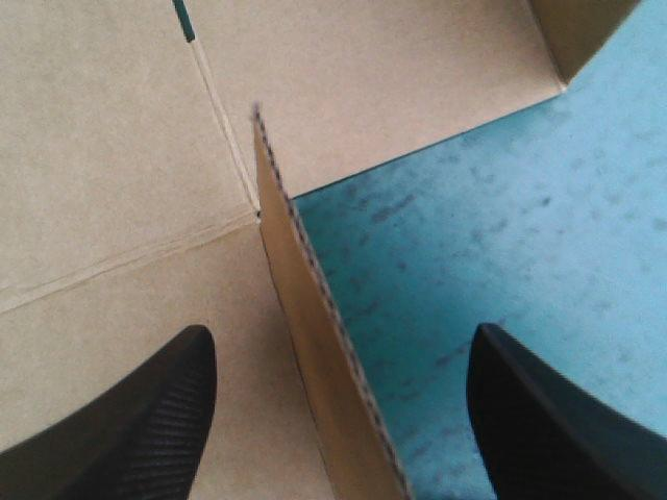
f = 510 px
Query: Tell me how far into the scene the flat panel at (x=105, y=157) sits, measured from the camera.
Result: 180 mm
Query: From where this photo was taken, how far away is the surface at (x=149, y=133)?
Result: 178 mm
Query: How far is the surface at (x=444, y=310) from where the picture was taken?
Result: 163 mm
Query: Estimate the distance from the camera to the surface at (x=381, y=60).
Result: 168 mm
Query: Measure the flat panel at (x=105, y=157) to the surface at (x=444, y=310), straight line.
Result: 126 mm
Query: Please report the distance between the lens and the surface at (x=355, y=229).
Result: 168 mm
Query: Please tell me the depth of the surface at (x=158, y=270) as seen from the camera.
Result: 176 mm
Query: What's the straight distance from the surface at (x=459, y=336) over to the surface at (x=381, y=60)?
Result: 92 mm
